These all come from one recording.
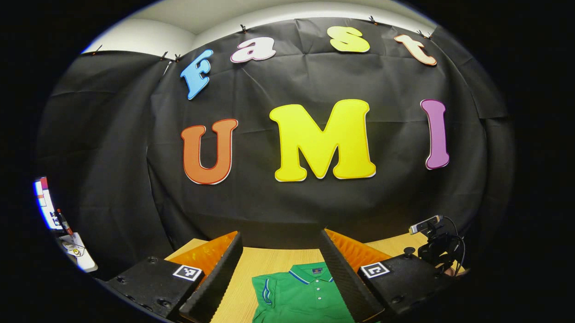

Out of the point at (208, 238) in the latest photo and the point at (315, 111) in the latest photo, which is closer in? point at (315, 111) in the latest photo
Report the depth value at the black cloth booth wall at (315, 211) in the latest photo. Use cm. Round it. 45
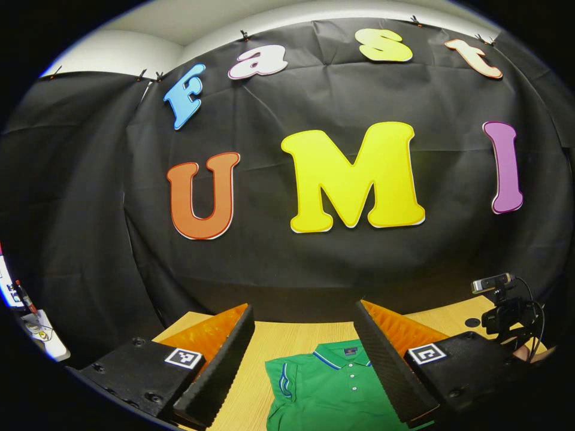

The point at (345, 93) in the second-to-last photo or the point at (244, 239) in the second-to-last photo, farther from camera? point at (244, 239) in the second-to-last photo
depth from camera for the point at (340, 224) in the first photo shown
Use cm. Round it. 45
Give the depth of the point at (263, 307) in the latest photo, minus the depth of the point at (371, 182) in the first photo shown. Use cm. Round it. 9
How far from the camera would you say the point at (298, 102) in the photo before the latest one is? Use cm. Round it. 45
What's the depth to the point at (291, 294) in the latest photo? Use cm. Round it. 48
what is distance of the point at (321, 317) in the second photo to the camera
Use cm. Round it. 48
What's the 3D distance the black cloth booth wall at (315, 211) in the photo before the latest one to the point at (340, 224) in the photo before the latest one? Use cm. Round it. 11
